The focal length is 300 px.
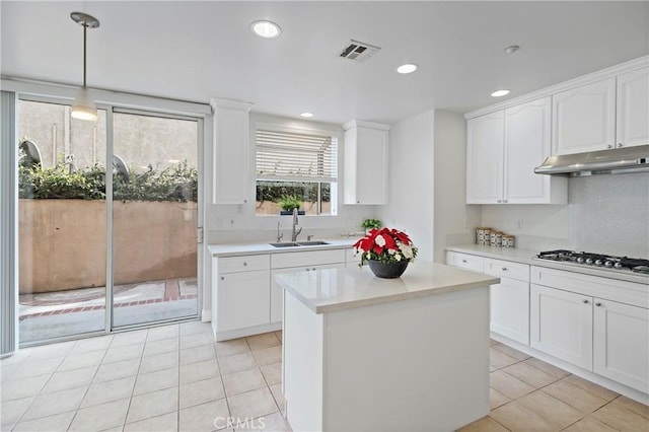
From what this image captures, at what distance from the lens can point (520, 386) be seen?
92.4 inches

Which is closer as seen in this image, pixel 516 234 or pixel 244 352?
pixel 244 352

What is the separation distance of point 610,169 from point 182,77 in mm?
3815

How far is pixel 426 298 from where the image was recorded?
1.71 metres

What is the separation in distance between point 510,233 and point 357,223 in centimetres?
197

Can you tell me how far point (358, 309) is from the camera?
1.54m

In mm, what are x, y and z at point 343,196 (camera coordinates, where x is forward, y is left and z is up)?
(4387, -275, 290)

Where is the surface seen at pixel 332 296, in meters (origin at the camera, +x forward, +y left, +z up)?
(1.56, -0.04, -0.42)

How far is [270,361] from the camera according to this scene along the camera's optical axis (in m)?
2.73

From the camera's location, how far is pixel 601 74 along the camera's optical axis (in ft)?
8.23

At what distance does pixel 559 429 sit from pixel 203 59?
3.62m

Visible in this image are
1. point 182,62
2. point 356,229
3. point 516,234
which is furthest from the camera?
point 356,229

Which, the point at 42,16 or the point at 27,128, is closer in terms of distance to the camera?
the point at 42,16

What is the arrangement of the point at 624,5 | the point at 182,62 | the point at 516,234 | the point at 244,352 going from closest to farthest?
the point at 624,5
the point at 182,62
the point at 244,352
the point at 516,234

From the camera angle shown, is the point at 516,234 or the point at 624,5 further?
the point at 516,234

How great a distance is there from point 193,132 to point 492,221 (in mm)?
3901

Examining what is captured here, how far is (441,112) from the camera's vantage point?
3.59 m

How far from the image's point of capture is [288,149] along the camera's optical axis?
161 inches

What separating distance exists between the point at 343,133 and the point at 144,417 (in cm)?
379

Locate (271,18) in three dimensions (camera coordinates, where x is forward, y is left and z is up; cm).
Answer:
(186, 33, 123)

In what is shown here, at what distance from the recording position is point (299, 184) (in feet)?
13.9

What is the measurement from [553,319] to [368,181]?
2.54 meters

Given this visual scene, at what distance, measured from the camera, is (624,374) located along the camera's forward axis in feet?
7.20
